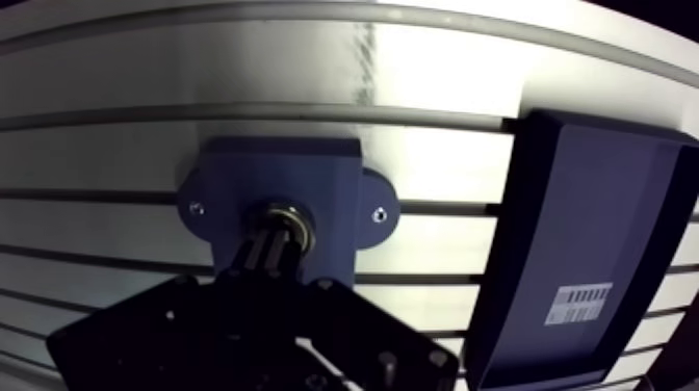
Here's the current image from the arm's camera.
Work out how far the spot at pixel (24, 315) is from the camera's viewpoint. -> 264 millimeters
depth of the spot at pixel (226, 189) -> 181 millimeters
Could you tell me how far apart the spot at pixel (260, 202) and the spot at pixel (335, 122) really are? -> 53 millimeters
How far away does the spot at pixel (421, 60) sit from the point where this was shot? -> 177 millimeters
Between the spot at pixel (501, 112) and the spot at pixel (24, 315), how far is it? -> 405 millimeters
